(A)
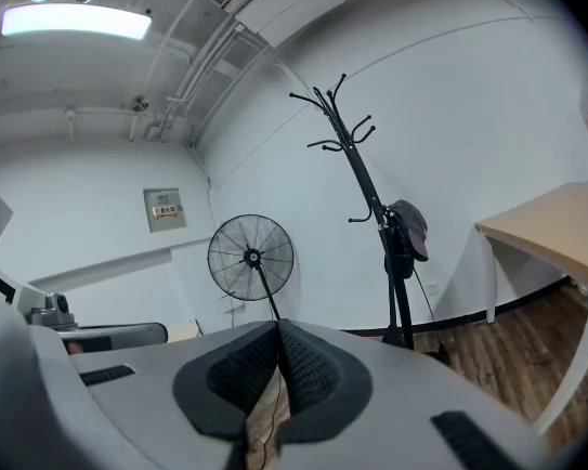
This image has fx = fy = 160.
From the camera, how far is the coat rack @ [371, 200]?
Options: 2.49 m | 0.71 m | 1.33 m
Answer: 0.71 m
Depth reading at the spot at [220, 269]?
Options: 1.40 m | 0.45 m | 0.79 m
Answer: 1.40 m
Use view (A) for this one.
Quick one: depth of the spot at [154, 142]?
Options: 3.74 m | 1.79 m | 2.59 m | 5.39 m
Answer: 1.79 m
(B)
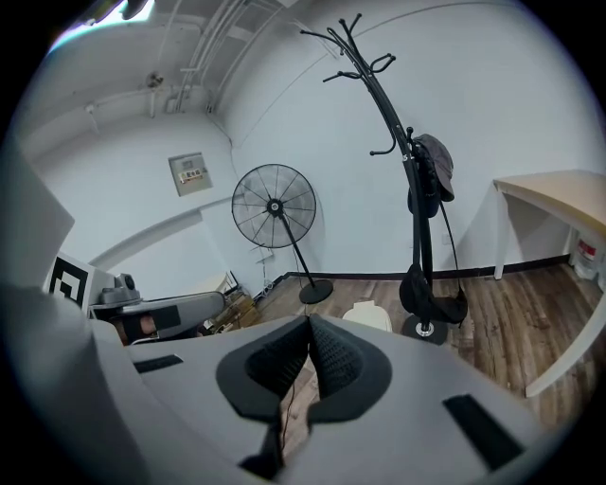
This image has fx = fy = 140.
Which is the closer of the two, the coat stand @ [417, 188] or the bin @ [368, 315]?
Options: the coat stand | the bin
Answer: the coat stand
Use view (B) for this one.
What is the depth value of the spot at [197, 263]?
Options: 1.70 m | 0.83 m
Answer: 1.70 m
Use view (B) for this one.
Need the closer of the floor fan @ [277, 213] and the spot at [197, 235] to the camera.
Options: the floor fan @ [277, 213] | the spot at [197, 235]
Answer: the floor fan @ [277, 213]
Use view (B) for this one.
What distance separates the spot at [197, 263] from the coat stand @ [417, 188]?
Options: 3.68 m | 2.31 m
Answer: 2.31 m
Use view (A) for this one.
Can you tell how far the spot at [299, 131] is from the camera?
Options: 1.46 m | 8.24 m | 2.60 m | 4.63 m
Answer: 1.46 m
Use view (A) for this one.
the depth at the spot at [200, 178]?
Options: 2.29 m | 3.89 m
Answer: 2.29 m
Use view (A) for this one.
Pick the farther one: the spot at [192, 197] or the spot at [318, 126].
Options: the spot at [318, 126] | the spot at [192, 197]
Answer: the spot at [192, 197]
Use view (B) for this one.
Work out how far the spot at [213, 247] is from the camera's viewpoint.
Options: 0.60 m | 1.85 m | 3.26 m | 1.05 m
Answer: 1.85 m
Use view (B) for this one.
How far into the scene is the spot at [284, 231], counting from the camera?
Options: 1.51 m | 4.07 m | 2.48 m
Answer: 1.51 m
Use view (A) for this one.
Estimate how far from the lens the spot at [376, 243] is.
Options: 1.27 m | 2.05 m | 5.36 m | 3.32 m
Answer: 1.27 m
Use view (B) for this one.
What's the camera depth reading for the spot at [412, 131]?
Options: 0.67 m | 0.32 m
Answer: 0.32 m
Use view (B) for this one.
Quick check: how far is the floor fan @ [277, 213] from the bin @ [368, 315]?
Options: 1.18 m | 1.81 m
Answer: 1.18 m
